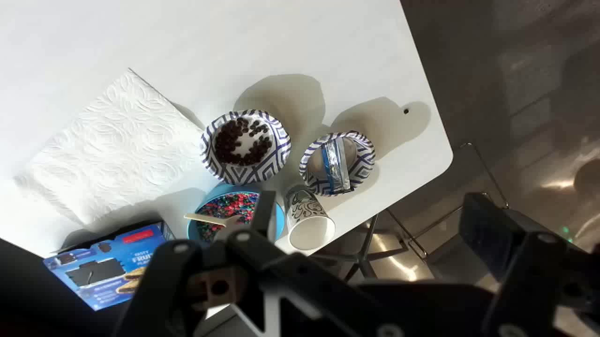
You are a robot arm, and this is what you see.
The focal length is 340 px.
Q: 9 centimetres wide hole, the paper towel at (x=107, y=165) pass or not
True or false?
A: False
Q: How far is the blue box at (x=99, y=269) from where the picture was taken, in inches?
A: ~24.7 inches
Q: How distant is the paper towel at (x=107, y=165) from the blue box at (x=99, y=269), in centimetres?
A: ~20.9 centimetres
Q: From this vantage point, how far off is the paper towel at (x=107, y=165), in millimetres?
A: ~558 millimetres
